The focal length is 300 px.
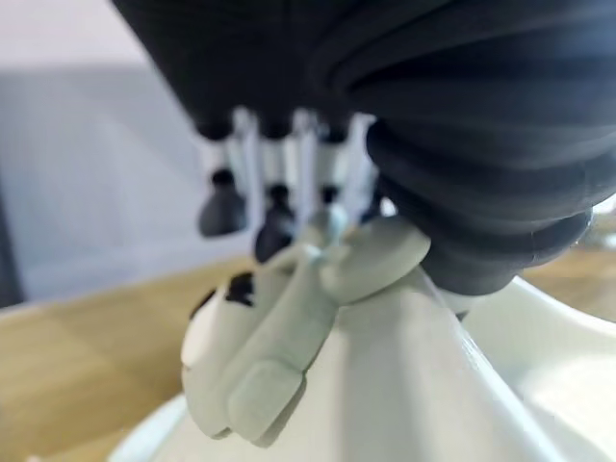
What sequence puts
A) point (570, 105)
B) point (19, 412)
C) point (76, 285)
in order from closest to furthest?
point (570, 105)
point (19, 412)
point (76, 285)

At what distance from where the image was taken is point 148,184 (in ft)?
0.56

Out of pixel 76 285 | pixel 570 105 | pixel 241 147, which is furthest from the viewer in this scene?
pixel 76 285

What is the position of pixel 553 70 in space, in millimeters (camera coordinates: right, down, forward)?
(31, -23, 39)

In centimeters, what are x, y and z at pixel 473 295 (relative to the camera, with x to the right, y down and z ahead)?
(3.7, 1.1, 7.2)

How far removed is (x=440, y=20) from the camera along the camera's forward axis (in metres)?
0.04

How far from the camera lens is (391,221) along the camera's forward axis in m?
0.07

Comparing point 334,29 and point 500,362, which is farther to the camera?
point 500,362

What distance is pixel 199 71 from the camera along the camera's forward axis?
6.1 cm

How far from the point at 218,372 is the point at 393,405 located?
0.04 meters

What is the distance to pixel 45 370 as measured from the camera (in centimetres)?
11.9

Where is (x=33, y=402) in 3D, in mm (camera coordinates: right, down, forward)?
(-110, 60, 116)

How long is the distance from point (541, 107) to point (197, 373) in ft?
0.30

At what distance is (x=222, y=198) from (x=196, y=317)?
0.04 metres

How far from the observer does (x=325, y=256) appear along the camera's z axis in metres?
0.07

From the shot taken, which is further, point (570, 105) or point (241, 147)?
point (241, 147)

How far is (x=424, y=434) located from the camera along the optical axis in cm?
4.8

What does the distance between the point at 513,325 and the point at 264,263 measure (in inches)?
4.62

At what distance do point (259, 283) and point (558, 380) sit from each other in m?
0.14

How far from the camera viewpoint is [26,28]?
15.3 centimetres

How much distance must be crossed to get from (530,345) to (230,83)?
15.8 cm

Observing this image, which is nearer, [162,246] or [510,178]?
[510,178]

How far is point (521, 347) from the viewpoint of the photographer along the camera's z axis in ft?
0.44
